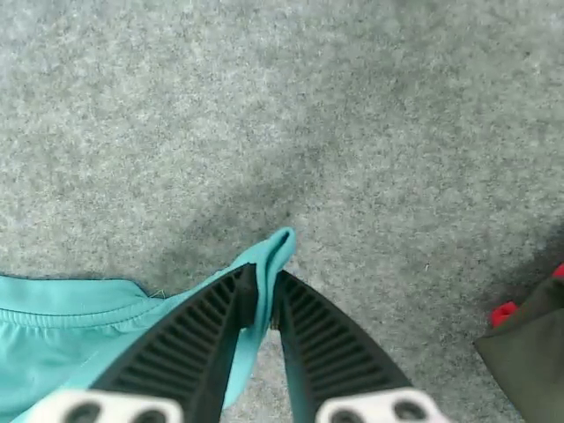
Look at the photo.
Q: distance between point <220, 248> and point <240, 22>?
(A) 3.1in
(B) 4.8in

(B) 4.8in

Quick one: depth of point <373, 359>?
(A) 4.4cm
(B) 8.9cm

(B) 8.9cm

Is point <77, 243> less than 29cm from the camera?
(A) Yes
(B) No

(A) Yes

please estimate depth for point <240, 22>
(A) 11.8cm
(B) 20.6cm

(B) 20.6cm

